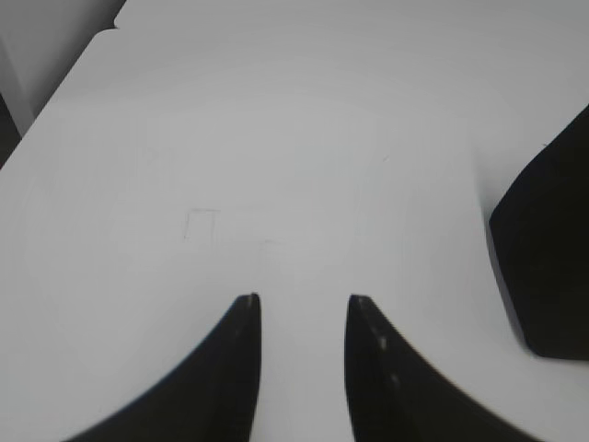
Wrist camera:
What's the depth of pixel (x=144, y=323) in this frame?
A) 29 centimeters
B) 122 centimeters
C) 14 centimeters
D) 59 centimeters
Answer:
A)
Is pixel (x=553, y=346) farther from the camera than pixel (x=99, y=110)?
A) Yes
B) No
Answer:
B)
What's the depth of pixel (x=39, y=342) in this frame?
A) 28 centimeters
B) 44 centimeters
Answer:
A)
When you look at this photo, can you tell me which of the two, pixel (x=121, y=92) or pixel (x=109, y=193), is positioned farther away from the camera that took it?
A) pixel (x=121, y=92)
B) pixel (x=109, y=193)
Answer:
A)
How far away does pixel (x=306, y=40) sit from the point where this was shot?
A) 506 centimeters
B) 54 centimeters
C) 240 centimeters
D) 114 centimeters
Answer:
B)
